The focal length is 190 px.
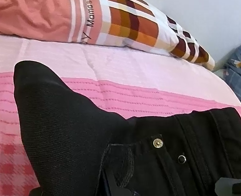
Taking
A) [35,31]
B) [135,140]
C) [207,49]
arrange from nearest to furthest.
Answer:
[135,140] < [35,31] < [207,49]

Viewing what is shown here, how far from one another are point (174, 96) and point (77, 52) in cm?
26.0

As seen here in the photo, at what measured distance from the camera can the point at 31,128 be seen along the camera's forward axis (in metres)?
0.091

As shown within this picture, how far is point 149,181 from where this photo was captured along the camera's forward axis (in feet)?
0.494

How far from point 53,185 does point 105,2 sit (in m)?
0.505

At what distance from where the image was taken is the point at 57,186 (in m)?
0.083

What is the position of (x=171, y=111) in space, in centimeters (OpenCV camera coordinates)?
(11.2, 2.7, 41.5)

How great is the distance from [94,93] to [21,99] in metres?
0.255

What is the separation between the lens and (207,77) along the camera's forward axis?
71.0 cm

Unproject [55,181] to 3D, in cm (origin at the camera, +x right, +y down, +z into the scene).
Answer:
(-3.1, 4.1, 8.3)

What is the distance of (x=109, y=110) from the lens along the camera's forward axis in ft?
1.104

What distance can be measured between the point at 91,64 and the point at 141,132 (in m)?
0.283

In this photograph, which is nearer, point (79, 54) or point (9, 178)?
point (9, 178)

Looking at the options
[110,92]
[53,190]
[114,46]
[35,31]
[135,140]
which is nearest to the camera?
[53,190]

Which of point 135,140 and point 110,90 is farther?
point 110,90

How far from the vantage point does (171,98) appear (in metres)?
0.458

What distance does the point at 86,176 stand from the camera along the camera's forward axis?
3.85 inches

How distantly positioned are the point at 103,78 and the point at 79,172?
1.046 feet

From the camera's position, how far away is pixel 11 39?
0.393m

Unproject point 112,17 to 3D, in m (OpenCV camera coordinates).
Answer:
(-0.013, -0.217, 0.486)

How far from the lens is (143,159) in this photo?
6.45 inches

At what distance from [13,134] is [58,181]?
0.581 feet

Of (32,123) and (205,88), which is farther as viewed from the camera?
(205,88)
